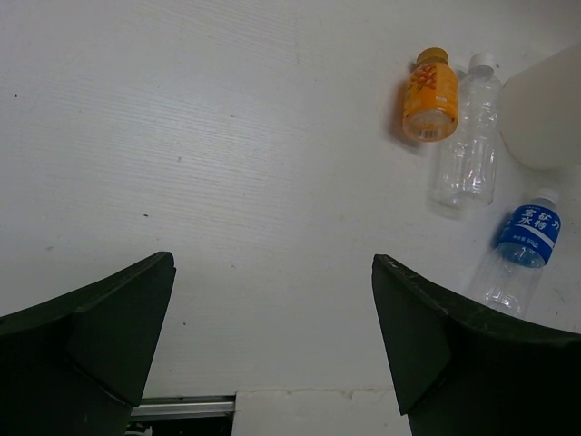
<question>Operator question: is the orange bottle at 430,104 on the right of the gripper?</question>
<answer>yes</answer>
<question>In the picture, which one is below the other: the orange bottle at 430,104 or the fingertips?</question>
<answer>the fingertips</answer>
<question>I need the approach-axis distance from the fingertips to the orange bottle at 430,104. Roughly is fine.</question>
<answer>28 centimetres</answer>
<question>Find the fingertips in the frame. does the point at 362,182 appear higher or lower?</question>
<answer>higher</answer>
